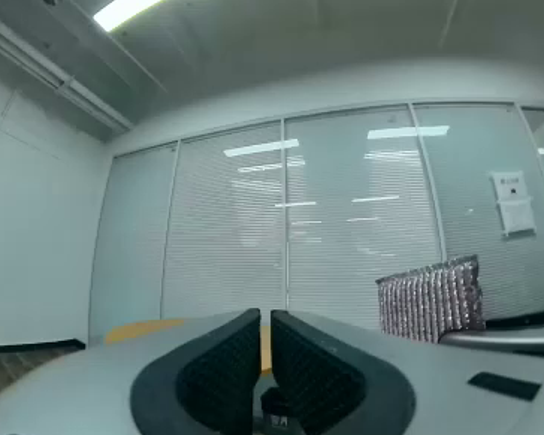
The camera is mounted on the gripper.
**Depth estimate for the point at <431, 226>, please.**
1.34m.

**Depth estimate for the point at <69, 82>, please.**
1.49m.

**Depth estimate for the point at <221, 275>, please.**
1.67m.

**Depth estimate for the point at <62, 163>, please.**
1.87m.

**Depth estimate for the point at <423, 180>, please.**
1.41m.

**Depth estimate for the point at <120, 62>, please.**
2.00m.

